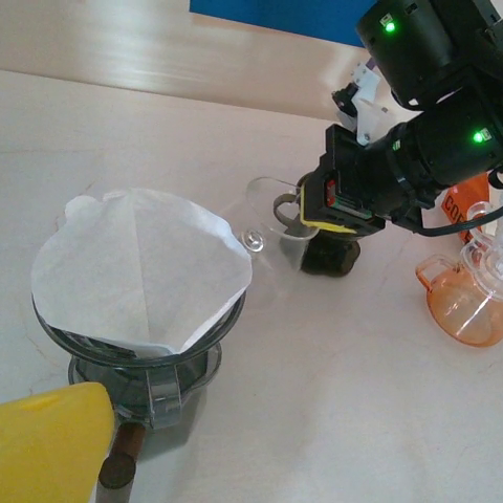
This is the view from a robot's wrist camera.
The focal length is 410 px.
Find the left/right offset of the dark grey dripper at pixel (148, 372) relative to the tips of the gripper. No need to be exact. Answer: 8 cm to the left, more or less.
Before grasping the coffee filter at pixel (132, 272), should you move the gripper right? Write 1 for yes and 0 for no. Answer: 0
Find the distance between the coffee filter at pixel (132, 272) and the camera. No need to be exact. Answer: I'd say 22 cm.
